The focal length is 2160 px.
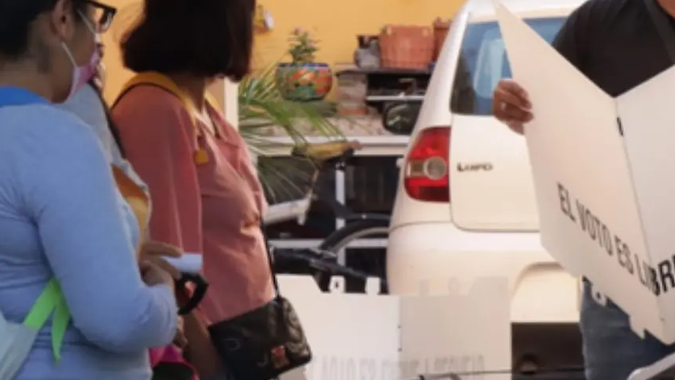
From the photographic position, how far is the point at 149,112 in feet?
14.2

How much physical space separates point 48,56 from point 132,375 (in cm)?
50

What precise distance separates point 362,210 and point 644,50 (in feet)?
24.0

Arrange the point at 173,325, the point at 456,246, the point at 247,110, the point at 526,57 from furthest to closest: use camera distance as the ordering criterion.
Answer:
the point at 247,110 > the point at 456,246 > the point at 526,57 > the point at 173,325

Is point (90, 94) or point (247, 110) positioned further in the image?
point (247, 110)

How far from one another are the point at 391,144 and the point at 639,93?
29.2 feet

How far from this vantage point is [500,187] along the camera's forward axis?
322 inches

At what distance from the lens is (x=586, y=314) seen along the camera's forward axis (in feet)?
19.4

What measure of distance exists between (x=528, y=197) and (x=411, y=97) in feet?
20.5

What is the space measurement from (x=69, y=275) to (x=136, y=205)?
436 mm

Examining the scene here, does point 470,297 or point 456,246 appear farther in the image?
point 456,246

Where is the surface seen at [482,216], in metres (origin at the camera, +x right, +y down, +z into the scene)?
(0.55, 0.10, 8.18)

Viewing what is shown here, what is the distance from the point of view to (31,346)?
3177 millimetres

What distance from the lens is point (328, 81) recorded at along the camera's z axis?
49.7 ft

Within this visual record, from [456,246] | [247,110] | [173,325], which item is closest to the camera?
[173,325]

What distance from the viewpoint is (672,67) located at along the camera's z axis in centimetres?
504

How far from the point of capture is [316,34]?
16061 mm

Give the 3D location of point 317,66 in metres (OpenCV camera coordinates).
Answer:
(-0.14, -0.87, 15.31)

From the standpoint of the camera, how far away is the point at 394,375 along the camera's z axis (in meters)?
5.73

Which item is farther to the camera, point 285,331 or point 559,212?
point 559,212

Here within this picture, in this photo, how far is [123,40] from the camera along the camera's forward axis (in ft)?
15.0

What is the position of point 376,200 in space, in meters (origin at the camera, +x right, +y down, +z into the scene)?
(0.24, 0.06, 13.06)

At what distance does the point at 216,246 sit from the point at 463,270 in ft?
12.0
